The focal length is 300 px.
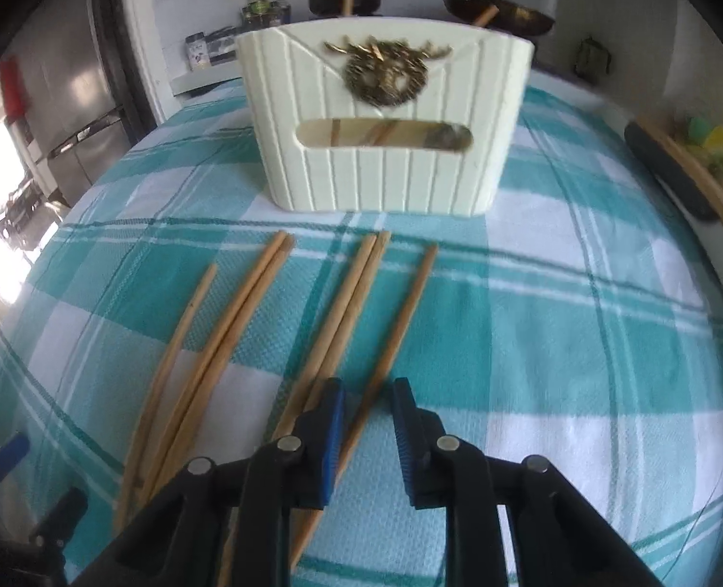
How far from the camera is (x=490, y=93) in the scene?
11.3 centimetres

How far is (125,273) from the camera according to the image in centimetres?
17.1

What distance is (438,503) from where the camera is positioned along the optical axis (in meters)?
0.059

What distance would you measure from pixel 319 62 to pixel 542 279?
17.0 cm

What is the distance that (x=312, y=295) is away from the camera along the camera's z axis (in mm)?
152

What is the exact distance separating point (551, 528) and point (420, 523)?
0.068m

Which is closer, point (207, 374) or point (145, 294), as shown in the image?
point (207, 374)

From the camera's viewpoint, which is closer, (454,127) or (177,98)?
(454,127)

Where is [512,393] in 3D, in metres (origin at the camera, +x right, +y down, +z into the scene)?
(0.069, 0.045, 0.117)

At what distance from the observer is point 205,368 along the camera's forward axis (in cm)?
12.4

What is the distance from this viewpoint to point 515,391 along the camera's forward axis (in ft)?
0.387

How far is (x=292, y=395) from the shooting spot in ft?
0.395

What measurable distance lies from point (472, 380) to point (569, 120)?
1.678 ft

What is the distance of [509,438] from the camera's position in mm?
106

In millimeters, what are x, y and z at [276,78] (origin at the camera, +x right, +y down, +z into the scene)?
(-43, -109, 115)

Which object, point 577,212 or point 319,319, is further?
point 577,212

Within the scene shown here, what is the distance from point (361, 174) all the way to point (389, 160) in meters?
0.019

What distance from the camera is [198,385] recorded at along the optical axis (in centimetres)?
12.0

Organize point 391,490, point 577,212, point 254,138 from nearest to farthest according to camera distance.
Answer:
point 391,490 < point 577,212 < point 254,138

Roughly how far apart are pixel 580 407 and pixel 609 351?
0.145 ft

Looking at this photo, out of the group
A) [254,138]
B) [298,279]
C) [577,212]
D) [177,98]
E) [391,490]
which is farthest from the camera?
[177,98]

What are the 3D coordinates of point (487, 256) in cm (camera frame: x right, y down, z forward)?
(7.5, -2.2, 16.5)

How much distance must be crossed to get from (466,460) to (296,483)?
43mm
